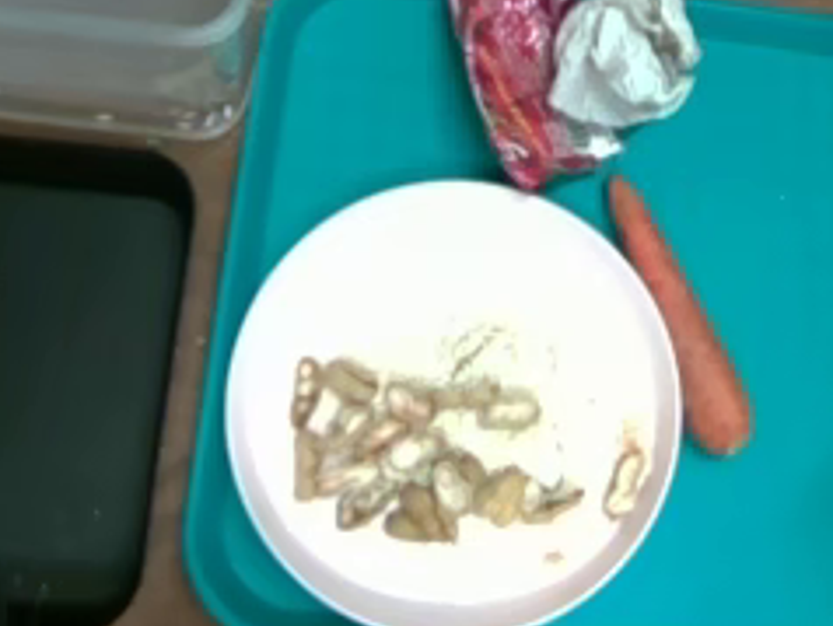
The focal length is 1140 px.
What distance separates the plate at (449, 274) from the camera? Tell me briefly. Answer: I'd say 491 millimeters.
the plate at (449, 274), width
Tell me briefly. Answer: Somewhere near 186 millimeters.
